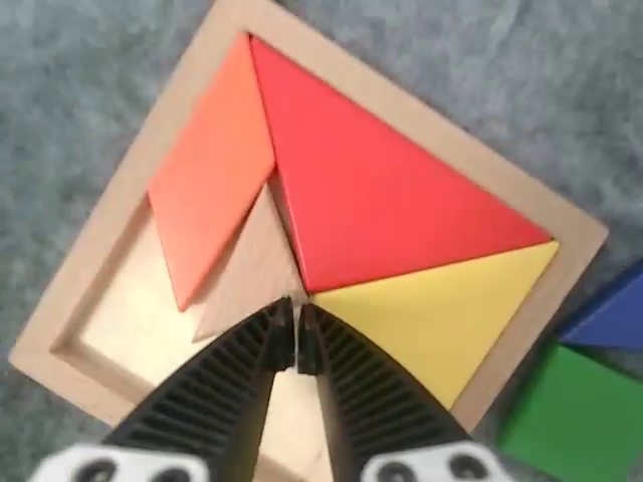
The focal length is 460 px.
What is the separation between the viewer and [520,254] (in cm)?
12.4

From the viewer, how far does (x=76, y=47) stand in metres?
0.13

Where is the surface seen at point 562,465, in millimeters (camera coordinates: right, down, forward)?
(70, 66, 131)

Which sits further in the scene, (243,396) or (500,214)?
(500,214)

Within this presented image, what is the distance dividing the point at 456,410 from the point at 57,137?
0.452 feet

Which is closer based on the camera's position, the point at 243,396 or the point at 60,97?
the point at 243,396

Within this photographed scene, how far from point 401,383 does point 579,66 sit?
101 millimetres

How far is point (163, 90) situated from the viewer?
12.3cm

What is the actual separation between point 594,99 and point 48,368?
17.0 cm

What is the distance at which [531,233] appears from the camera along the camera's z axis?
123 millimetres

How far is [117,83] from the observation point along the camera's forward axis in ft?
0.43

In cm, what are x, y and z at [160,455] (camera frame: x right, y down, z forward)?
(-2.5, 3.6, 7.5)

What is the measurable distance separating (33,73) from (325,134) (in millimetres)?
86

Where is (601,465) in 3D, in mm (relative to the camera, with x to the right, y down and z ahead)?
(81, 66, 130)

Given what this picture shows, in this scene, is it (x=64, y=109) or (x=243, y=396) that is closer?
(x=243, y=396)

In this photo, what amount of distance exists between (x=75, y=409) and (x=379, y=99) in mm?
127

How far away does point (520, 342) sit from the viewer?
0.414 feet

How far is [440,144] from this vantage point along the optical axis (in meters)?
0.12

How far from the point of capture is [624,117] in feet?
0.42

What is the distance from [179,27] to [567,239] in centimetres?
12.2

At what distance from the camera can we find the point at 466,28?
0.13 metres
